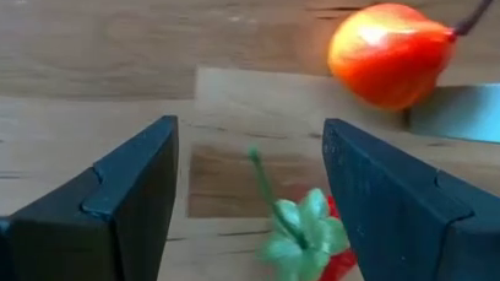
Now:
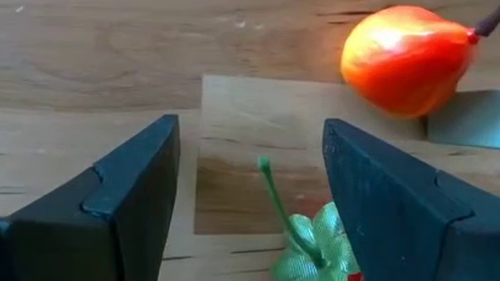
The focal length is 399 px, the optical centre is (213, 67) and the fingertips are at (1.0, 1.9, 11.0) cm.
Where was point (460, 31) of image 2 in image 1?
[440, 30]
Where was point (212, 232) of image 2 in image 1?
[204, 216]
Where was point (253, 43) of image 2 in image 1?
[245, 37]
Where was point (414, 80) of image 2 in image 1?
[397, 75]
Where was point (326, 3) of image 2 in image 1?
out of view
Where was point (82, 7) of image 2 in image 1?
[81, 0]
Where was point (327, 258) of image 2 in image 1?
[311, 240]
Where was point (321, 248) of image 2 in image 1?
[305, 231]
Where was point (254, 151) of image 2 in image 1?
[244, 139]
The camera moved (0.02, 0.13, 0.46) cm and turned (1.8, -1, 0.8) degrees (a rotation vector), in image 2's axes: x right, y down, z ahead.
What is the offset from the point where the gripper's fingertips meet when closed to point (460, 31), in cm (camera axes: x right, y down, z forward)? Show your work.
Match in image 1: (440, 30)
Lens distortion: small, but the shift is too small to rely on once the turn is undone
Depth by eye: about 9.1 cm
Right of the camera = (x - centre x) * depth / focal length = (460 - 213) * 9.1 / 399 = 5.6 cm
Down from the camera = (y - centre y) * depth / focal length = (31 - 67) * 9.1 / 399 = -0.8 cm
Offset = (right, down, depth) - fingertips = (5.6, -0.8, 9.1) - (1.0, 1.9, 11.0) = (4.6, -2.7, -1.9) cm
If I closed now, would that point be between the fingertips? no
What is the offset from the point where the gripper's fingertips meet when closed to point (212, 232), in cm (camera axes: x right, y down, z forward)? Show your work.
Match in image 1: (204, 216)
Lens distortion: small
With the camera's turn undone = (204, 216) rotated by (-1.8, 1, -0.8) degrees = (213, 230)
Shift in y = 230 - 232 = -2 px, too small to triangulate
Depth by eye: about 10.9 cm
Right of the camera = (x - centre x) * depth / focal length = (212 - 213) * 10.9 / 399 = 0.0 cm
Down from the camera = (y - centre y) * depth / focal length = (232 - 67) * 10.9 / 399 = 4.5 cm
Offset = (right, down, depth) - fingertips = (0.0, 4.5, 10.9) - (1.0, 1.9, 11.0) = (-1.0, 2.6, -0.1) cm
If I closed now, would that point be between the fingertips? no
